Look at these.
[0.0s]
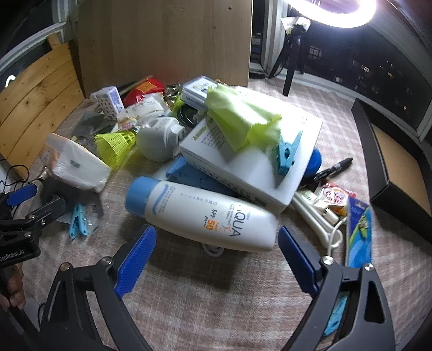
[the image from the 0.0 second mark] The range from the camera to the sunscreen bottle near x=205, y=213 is 5.1 inches.
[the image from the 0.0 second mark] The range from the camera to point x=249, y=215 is 5.0 inches.
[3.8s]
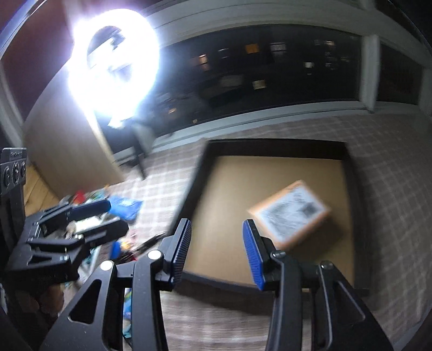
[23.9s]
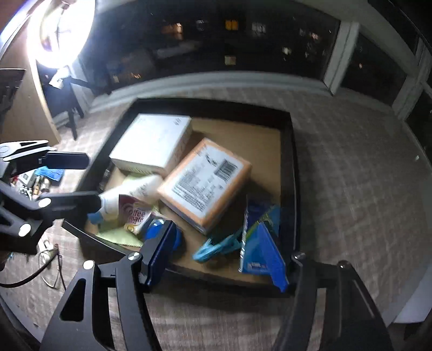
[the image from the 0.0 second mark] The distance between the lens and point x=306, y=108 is 11.9 inches.
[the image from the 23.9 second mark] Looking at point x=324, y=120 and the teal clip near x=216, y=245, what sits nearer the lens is the teal clip near x=216, y=245.
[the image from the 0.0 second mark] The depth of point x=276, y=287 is 5.1 inches.
